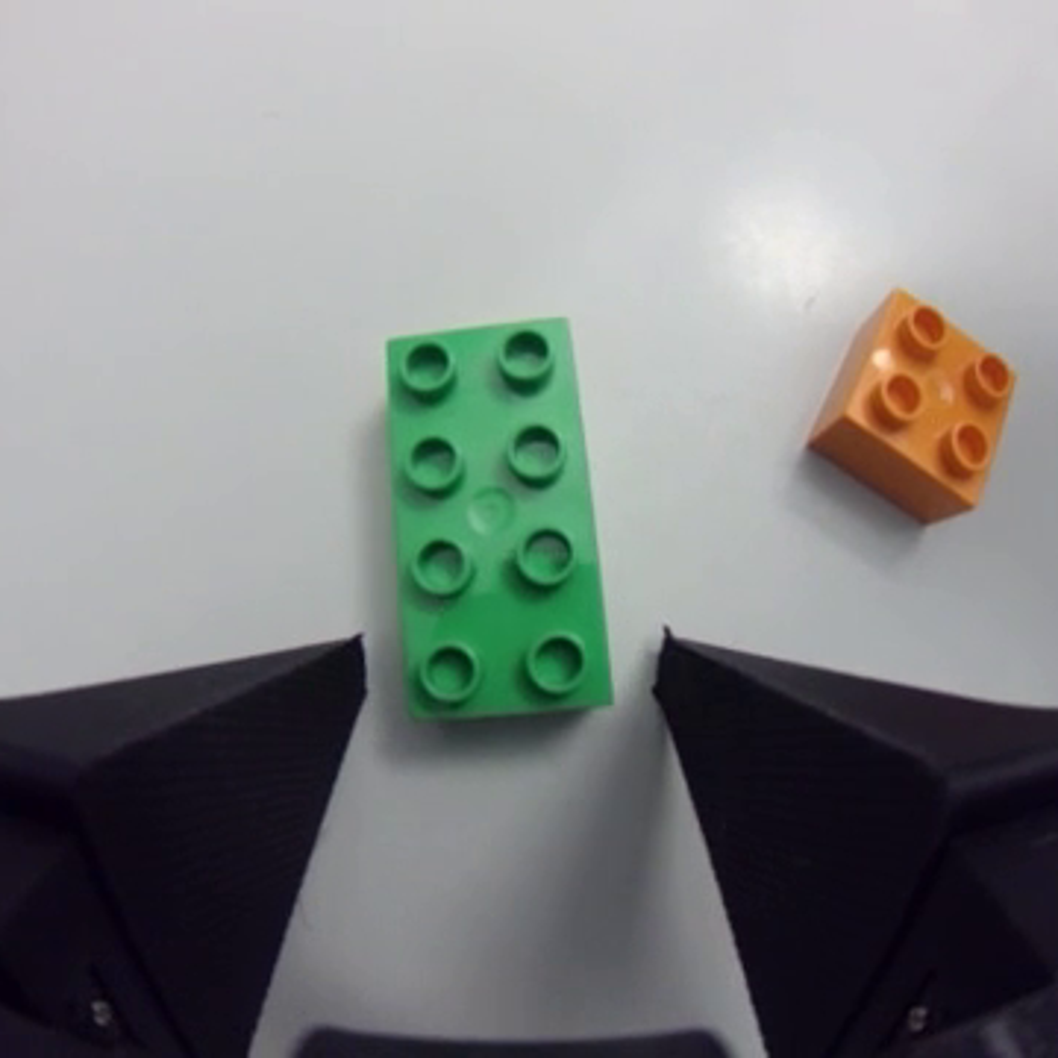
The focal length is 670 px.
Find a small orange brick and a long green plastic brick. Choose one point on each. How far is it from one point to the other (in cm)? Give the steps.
Small orange brick: at (906, 430), depth ~ 10.1 cm
Long green plastic brick: at (489, 459), depth ~ 10.5 cm
Difference in the image plane ~ 7.2 cm
Depth difference = 10.5 - 10.1 = 0.4 cm
Total distance = sqrt(difference in the image plane**2 + depth difference**2) = sqrt(7.2**2 + 0.4**2) = 7.2 cm
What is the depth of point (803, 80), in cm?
14.1
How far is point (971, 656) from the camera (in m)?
0.108
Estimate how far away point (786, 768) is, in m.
0.072
